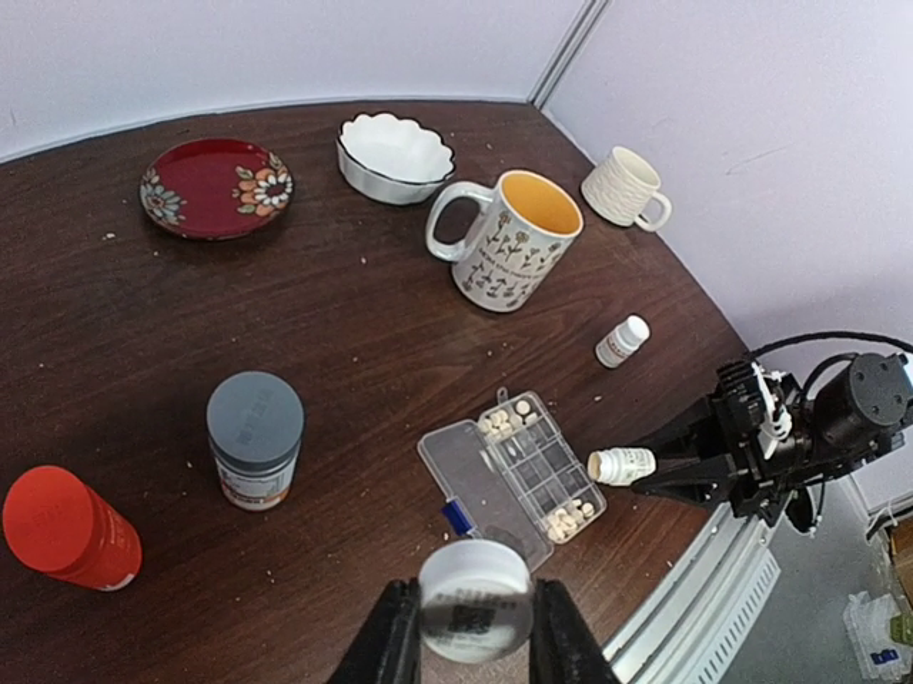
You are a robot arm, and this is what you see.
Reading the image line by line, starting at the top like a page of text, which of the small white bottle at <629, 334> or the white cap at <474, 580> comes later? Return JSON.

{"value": "the white cap"}

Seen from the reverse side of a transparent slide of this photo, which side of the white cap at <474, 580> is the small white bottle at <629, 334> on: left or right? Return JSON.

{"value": "left"}

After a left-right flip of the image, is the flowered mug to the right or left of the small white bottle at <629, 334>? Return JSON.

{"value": "right"}

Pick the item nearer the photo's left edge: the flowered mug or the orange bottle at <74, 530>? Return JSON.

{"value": "the orange bottle"}

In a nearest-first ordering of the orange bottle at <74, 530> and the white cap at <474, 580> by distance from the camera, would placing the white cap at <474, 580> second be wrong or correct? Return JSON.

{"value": "wrong"}

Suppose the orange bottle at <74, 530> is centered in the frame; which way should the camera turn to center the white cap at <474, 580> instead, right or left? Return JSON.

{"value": "right"}

